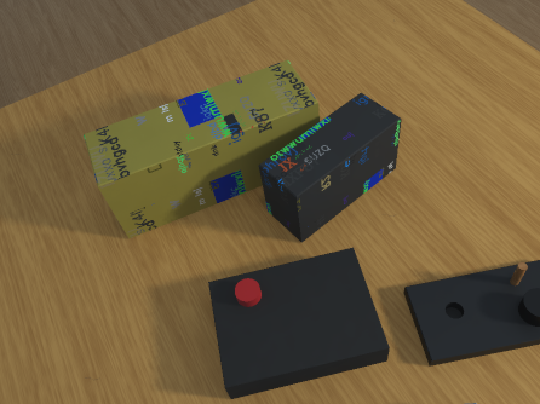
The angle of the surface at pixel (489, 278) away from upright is 90°.
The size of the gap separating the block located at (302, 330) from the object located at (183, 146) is 0.071 m.
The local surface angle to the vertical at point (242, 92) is 90°.
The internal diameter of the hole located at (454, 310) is 0.011 m.
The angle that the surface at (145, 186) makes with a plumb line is 0°.
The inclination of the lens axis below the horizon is 53°.
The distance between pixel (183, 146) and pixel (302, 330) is 0.139 m.
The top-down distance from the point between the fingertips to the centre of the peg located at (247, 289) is 0.113 m.
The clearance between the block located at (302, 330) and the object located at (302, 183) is 0.024 m.
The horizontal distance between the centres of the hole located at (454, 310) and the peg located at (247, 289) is 0.122 m.
